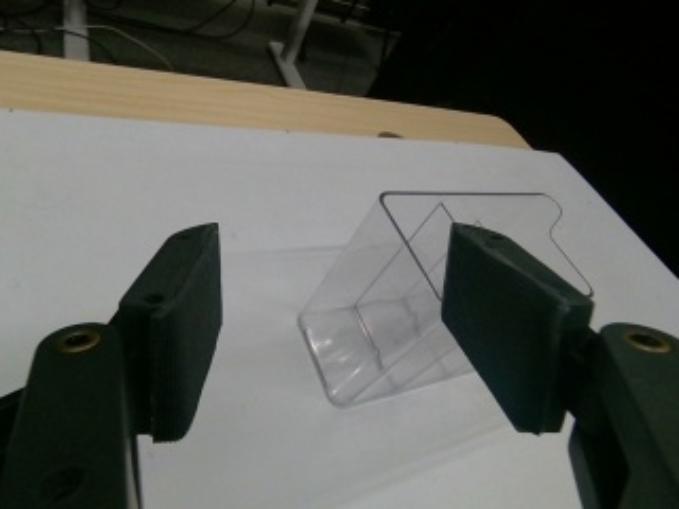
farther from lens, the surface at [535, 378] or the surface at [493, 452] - The surface at [493, 452].
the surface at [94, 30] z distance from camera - 56 inches.
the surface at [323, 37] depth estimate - 80 inches.
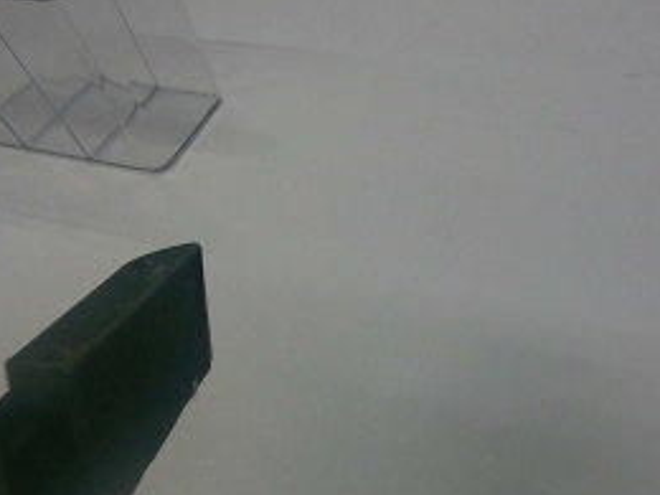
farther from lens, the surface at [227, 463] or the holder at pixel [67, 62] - The holder at pixel [67, 62].
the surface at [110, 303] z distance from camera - 3 inches.
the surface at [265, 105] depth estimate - 11 inches.
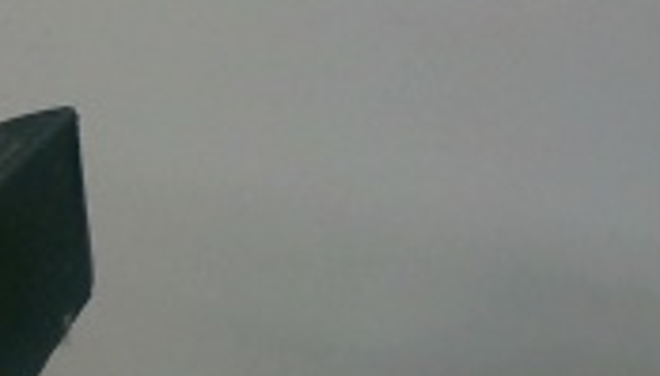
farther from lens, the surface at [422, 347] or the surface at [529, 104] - The surface at [529, 104].
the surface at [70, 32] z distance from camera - 10 inches.
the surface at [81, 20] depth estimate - 10 inches.
